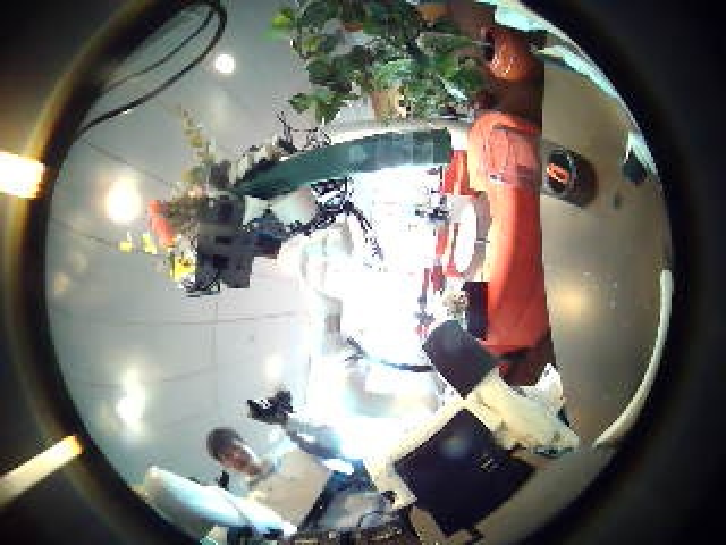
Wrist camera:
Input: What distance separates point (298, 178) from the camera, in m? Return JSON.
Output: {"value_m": 0.140}
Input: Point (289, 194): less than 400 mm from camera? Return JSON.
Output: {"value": true}
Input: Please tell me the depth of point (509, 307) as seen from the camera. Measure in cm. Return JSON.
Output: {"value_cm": 76.7}
